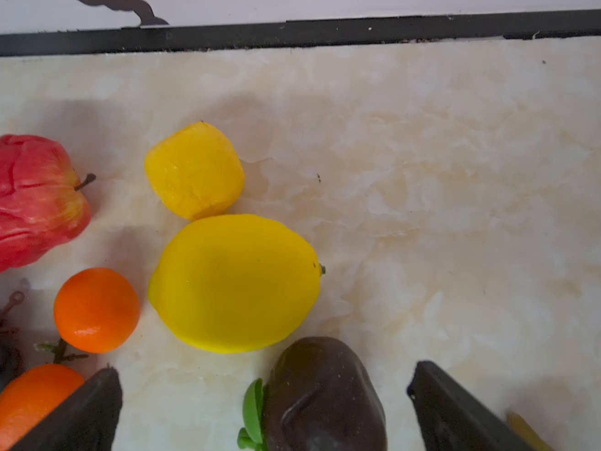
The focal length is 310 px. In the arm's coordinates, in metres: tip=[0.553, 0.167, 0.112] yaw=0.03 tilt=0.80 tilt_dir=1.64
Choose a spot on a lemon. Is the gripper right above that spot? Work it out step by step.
Lemon: pixel (233, 290)
Spot straight below the gripper: (273, 362)
Error right in the image ≈ -0.017 m
Error up in the image ≈ 0.030 m
Image right, in the arm's axes = (cos(yaw), sin(yaw)) = (cos(0.03), sin(0.03)) = (1.000, 0.030)
Image up, in the arm's axes = (-sin(yaw), cos(yaw)) = (-0.030, 1.000)
Move = error right × image right + error up × image up = -0.017 × (1.000, 0.030) + 0.030 × (-0.030, 1.000) = (-0.018, 0.029) m
New position = tip + move = (0.553, 0.167) + (-0.018, 0.029) = (0.535, 0.196) m
Distance to move = √((-0.018)² + 0.029²) = 0.034 m
Lined up (within 0.02 m)? 0.034 ≥ 0.02, so no
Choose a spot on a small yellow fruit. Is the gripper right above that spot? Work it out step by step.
Small yellow fruit: pixel (194, 170)
Spot straight below the gripper: (273, 362)
Error right in the image ≈ -0.041 m
Error up in the image ≈ 0.087 m
Image right, in the arm's axes = (cos(yaw), sin(yaw)) = (cos(0.03), sin(0.03)) = (1.000, 0.030)
Image up, in the arm's axes = (-sin(yaw), cos(yaw)) = (-0.030, 1.000)
Move = error right × image right + error up × image up = -0.041 × (1.000, 0.030) + 0.087 × (-0.030, 1.000) = (-0.044, 0.086) m
New position = tip + move = (0.553, 0.167) + (-0.044, 0.086) = (0.509, 0.253) m
Distance to move = √((-0.044)² + 0.086²) = 0.097 m
Lined up (within 0.02 m)? 0.097 ≥ 0.02, so no
